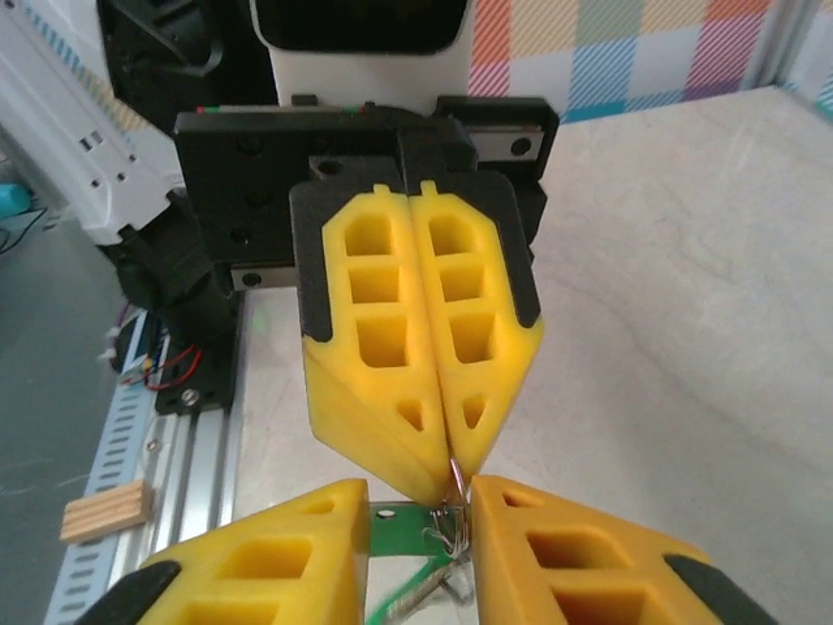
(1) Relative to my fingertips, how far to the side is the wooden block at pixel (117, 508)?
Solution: 22.5 cm left, more or less.
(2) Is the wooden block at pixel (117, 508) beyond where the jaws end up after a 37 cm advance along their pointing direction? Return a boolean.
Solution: False
